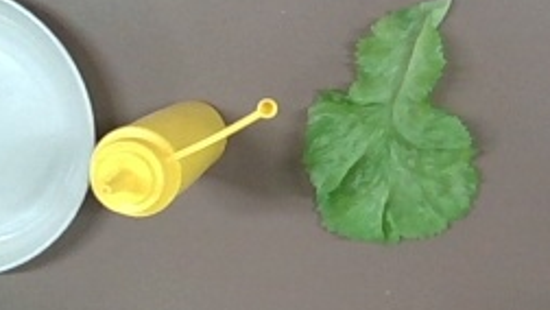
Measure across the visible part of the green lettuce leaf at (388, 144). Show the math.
Actual size ≈ 14.0 cm
Edges: (370, 33), (404, 239)
Size in the image = √((404 - 370)² + (239 - 33)²) = 209 px
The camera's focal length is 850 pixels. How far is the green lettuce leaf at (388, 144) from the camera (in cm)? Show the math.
Distance = focal length · actual size / size in the image = 850 · 14.0 / 209 = 56.9 cm
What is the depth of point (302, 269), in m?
0.59
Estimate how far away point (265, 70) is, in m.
0.56
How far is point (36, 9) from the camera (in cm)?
56.1
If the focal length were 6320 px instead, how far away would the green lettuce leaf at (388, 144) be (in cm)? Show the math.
Distance = focal length · actual size / size in the image = 6320 · 14.0 / 209 = 423.3 cm
